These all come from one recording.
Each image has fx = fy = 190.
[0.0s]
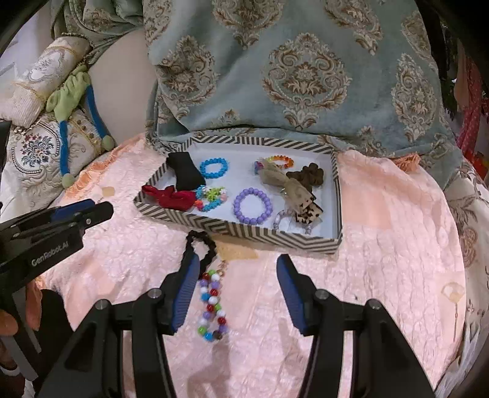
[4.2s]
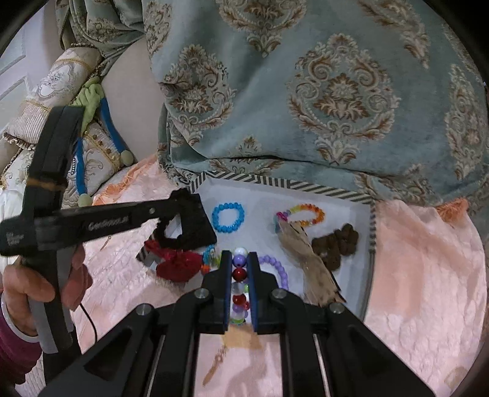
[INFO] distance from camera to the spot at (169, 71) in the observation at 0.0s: 14.8 in.
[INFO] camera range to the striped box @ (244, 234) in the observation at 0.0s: 9.6 in.
